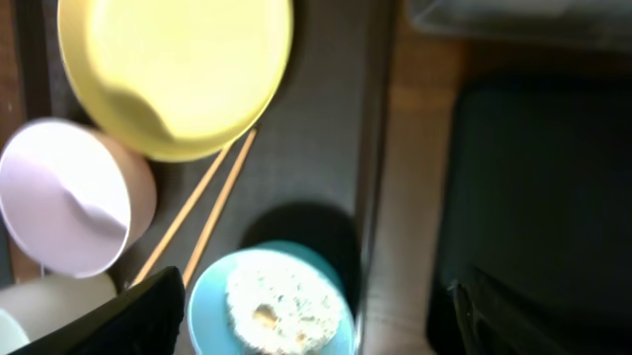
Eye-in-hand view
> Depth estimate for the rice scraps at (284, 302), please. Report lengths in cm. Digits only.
25.3
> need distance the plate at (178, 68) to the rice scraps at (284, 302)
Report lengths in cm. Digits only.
20.3
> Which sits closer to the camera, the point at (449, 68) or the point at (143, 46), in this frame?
point at (449, 68)
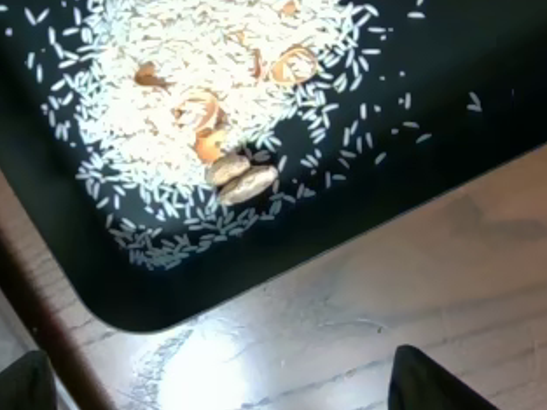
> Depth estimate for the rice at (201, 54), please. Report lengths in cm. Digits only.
21.9
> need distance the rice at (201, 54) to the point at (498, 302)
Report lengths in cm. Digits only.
17.1
